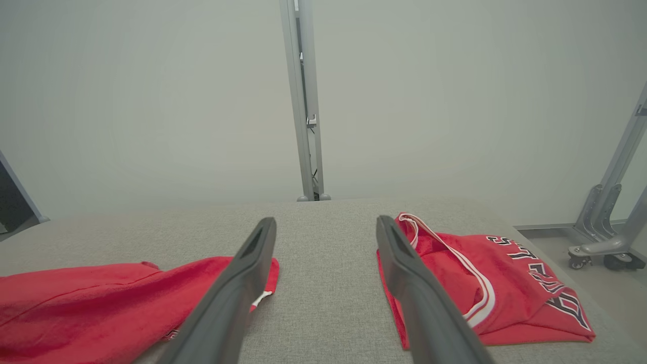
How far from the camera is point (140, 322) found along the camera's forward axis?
0.249m

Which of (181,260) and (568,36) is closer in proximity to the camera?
(181,260)

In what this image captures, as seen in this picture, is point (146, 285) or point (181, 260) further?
point (181, 260)

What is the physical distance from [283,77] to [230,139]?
242 mm

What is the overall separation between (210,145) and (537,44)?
3.144 ft

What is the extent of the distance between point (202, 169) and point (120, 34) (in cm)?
40.6

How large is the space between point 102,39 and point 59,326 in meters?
0.756

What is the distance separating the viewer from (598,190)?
798mm

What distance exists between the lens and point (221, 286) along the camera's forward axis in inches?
2.78

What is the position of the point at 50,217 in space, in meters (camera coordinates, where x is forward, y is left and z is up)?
(0.876, 1.000, -0.054)

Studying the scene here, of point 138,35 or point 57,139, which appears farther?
point 57,139

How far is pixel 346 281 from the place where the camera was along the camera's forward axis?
32.2 cm

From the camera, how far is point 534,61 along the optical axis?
0.650m

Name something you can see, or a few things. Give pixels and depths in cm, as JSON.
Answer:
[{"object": "jersey", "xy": [480, 282], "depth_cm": 25.7}]

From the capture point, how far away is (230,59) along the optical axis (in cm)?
66.3

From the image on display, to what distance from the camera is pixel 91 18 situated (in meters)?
0.609

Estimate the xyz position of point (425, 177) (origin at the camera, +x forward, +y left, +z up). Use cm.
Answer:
(81.4, -33.6, 8.4)

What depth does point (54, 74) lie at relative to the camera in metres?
0.665
